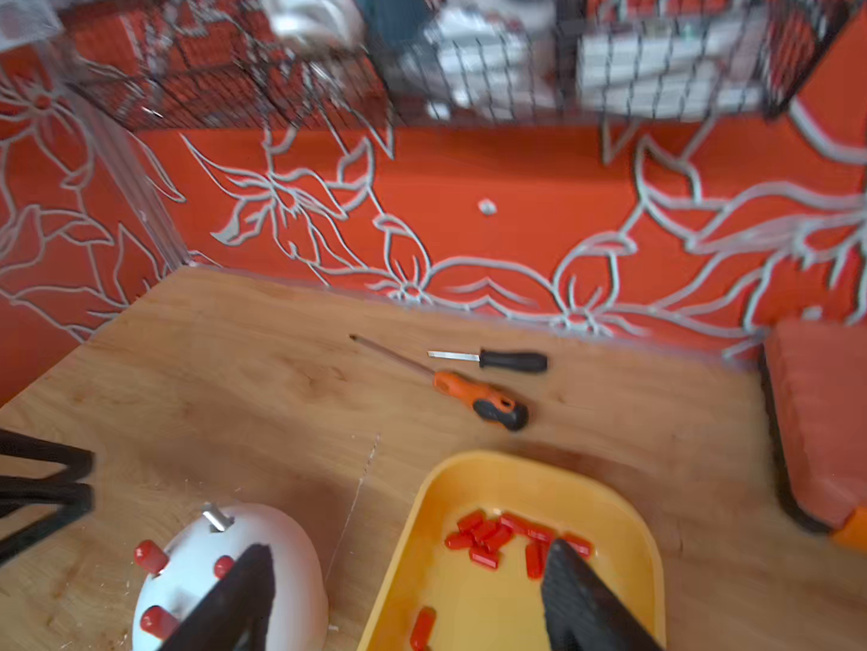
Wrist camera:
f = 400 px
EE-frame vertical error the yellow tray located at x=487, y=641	down 0.23 metres
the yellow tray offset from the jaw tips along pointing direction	0.11 metres
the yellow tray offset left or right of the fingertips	right 0.06 metres
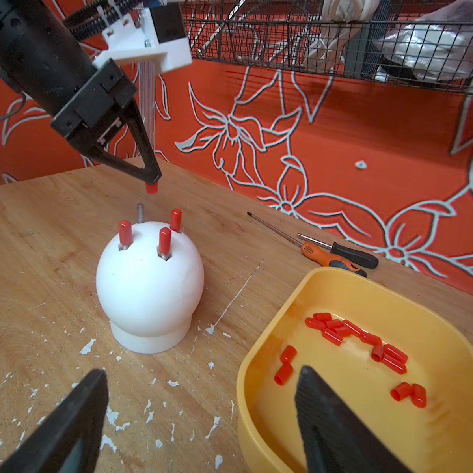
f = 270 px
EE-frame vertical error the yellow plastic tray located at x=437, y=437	down 0.17 metres
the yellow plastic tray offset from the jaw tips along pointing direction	0.07 metres
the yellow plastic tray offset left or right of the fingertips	right 0.20 metres
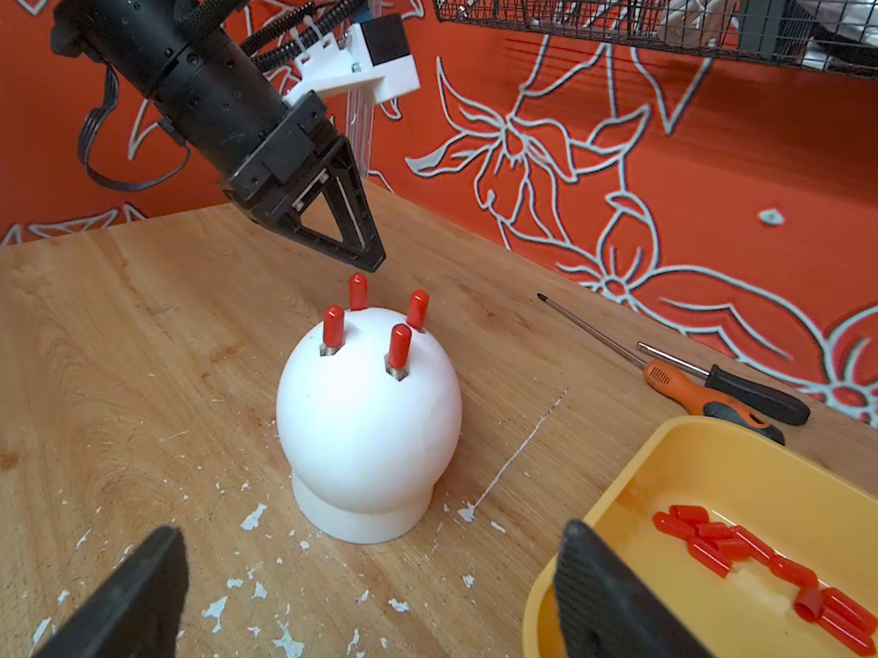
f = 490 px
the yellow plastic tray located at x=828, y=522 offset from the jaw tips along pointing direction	0.14 metres
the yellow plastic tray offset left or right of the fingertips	right 0.28 metres
